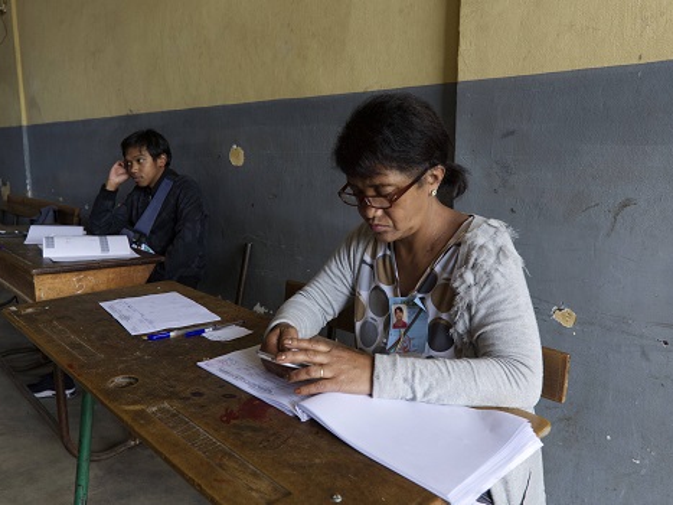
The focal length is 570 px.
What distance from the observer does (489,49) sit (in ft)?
5.52

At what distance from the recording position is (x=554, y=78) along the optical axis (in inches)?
61.8

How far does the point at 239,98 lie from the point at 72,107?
2328mm

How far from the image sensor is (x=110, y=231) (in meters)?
2.98

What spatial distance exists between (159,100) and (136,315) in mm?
2186

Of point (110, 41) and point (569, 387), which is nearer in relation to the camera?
point (569, 387)

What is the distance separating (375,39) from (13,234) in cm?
199

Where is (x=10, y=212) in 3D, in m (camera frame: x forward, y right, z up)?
(4.71, -2.76, 0.34)

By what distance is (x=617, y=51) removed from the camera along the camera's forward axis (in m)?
1.46

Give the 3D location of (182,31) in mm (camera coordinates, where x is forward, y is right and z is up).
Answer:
(3044, -834, 1195)

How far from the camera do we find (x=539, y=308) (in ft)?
5.64

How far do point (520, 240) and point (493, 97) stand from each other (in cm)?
43

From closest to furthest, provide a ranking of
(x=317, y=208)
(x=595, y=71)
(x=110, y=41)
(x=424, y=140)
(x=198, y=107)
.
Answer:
(x=424, y=140) → (x=595, y=71) → (x=317, y=208) → (x=198, y=107) → (x=110, y=41)

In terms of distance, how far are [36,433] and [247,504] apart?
7.09 feet

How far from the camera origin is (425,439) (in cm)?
86

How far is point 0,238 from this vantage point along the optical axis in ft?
8.71

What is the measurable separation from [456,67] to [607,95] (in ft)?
1.74

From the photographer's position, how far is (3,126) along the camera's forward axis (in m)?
5.66

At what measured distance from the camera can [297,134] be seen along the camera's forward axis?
248cm

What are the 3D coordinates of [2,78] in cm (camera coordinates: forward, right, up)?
(548, -330, 171)

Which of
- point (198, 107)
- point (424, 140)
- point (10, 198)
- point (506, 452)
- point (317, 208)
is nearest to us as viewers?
point (506, 452)

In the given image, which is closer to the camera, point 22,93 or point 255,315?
point 255,315

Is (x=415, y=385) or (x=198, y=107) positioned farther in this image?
(x=198, y=107)
